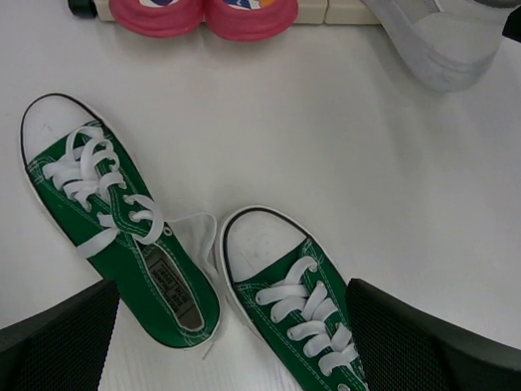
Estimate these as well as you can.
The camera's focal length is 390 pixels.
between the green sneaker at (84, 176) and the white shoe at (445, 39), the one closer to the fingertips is the green sneaker.
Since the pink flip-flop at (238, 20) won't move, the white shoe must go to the left in the image to meet it.
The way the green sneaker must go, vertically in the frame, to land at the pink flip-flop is up.
